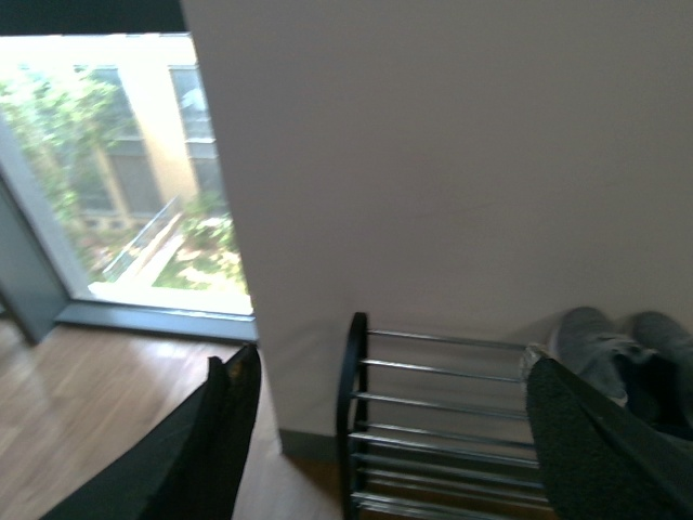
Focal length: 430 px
distance camera pixel (419,138)
Answer in a sentence.
The estimated depth of pixel (419,138) from the camera is 482 mm.
Report the depth value at pixel (632,369). Tell me briefly.
The camera's distance to pixel (632,369) comes out to 478 mm.
Pixel (628,90) and pixel (262,81): distance? Answer in a sentence.
In the real scene, pixel (628,90) and pixel (262,81) are separated by 374 mm, point to point.
From the camera, how far is pixel (66,452)? Tell me briefly.
The depth of pixel (66,452) is 1039 mm.
For this image, determine the depth of pixel (262,81). Tell me briefly.
Pixel (262,81) appears at a camera distance of 467 mm.
